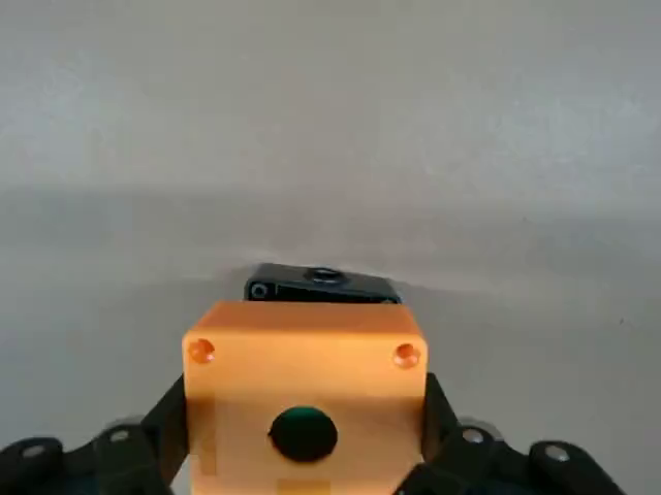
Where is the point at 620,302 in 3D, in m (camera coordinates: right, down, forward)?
(0.156, 0.027, 0.215)

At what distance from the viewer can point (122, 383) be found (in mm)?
218

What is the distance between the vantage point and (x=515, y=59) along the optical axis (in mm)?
191

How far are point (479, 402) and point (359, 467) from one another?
119mm

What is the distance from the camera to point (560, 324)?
21.7 centimetres

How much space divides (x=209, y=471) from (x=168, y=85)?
16.9cm

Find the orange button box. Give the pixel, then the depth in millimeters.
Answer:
[305, 376], 125 millimeters

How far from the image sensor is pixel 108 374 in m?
0.217

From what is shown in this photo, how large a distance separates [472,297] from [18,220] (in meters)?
0.238

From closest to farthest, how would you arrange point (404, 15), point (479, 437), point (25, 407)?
point (479, 437), point (404, 15), point (25, 407)

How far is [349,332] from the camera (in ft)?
0.409

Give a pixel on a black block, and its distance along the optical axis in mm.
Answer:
[321, 284], 184 mm

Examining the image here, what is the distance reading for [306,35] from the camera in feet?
0.617

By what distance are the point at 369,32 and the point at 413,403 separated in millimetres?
165

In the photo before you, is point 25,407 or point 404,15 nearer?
point 404,15

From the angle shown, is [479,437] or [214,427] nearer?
[479,437]

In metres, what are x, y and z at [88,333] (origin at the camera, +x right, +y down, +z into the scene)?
(-0.131, 0.043, 0.213)

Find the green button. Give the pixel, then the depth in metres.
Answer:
[302, 434], 0.131 metres

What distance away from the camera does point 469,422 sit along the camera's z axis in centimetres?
11.0

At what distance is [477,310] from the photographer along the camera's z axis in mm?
214
